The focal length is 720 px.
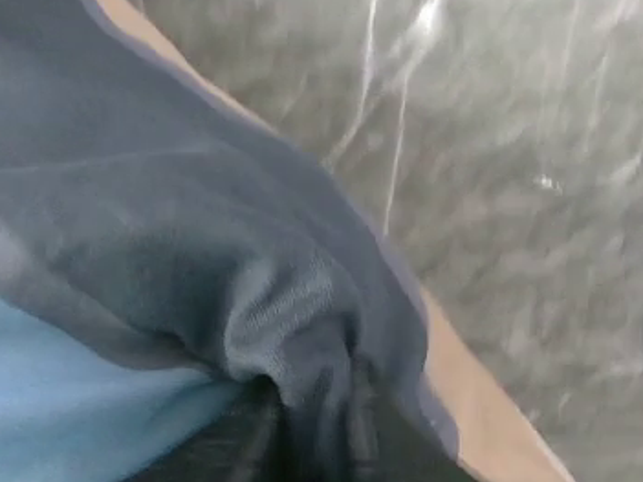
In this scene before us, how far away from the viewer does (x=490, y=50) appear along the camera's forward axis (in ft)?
0.97

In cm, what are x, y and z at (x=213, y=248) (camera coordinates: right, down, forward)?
(-2.3, 0.2, 15.4)

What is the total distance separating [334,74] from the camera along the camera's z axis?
1.097ft

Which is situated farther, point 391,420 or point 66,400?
point 66,400

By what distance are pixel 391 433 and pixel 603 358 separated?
0.20m

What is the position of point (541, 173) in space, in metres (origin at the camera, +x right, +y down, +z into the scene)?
(0.088, -0.027, 0.286)

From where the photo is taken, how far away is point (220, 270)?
0.15 meters

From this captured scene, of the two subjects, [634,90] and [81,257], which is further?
[634,90]

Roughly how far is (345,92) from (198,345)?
203mm

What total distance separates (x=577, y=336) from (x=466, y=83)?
0.11 meters

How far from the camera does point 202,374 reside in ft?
0.49

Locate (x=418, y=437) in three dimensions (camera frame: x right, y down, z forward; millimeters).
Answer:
(13, 27, 96)

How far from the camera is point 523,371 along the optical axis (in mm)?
290

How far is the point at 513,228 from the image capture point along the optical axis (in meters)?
0.29

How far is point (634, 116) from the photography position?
26.8cm

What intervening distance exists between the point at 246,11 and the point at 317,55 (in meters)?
0.05

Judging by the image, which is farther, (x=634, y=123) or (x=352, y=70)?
(x=352, y=70)

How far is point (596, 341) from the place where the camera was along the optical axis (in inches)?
10.82

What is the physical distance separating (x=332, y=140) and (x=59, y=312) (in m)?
0.20

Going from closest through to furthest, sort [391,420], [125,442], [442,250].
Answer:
[391,420]
[125,442]
[442,250]

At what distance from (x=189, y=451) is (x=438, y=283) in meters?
0.23

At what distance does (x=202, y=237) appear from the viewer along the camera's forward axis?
0.510 feet

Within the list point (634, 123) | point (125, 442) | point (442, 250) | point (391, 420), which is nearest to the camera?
point (391, 420)
